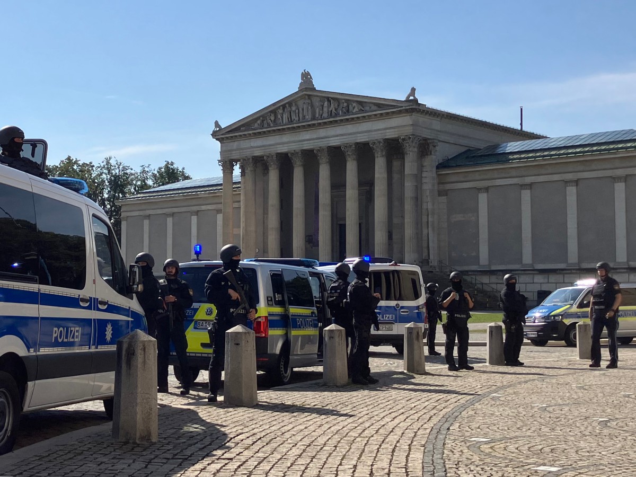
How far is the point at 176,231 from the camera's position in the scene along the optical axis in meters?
73.9

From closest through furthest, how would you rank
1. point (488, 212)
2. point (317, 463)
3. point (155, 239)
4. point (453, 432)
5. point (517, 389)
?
1. point (317, 463)
2. point (453, 432)
3. point (517, 389)
4. point (488, 212)
5. point (155, 239)

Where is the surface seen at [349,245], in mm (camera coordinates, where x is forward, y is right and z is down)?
(60625, 2005, 463)

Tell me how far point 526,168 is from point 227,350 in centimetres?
4708

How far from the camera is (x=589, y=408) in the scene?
444 inches

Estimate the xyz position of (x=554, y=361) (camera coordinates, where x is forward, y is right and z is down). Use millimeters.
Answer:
(20688, 5223, 2720)

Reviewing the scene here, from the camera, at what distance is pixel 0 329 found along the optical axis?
7520 millimetres

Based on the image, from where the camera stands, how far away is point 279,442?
335 inches

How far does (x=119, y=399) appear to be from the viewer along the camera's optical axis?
328 inches

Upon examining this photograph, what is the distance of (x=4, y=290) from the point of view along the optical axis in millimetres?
7594

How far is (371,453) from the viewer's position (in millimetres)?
8016

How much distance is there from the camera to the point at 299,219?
6353cm

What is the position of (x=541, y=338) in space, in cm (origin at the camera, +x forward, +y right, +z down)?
(2784, 665, 298)

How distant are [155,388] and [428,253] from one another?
50.5m

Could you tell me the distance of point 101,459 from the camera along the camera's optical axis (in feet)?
24.7

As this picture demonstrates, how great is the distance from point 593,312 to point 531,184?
127 ft

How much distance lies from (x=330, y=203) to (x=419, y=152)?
7225 millimetres

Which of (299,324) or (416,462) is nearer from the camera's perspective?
(416,462)

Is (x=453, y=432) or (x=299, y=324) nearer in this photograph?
(x=453, y=432)

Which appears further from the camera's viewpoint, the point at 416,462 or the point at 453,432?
the point at 453,432

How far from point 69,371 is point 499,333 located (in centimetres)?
1232

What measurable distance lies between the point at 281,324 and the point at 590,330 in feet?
32.6

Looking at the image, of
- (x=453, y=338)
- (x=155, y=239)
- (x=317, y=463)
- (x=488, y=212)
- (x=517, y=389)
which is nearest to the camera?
(x=317, y=463)
